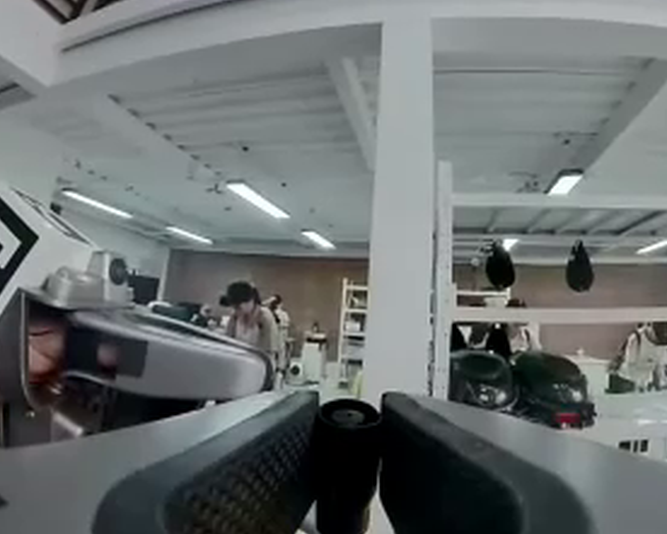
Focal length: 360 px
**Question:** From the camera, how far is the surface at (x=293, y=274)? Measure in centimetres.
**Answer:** 528 centimetres.

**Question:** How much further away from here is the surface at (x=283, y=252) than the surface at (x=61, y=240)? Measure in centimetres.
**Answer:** 510 centimetres.

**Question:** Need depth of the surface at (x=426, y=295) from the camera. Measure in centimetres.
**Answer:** 120 centimetres.

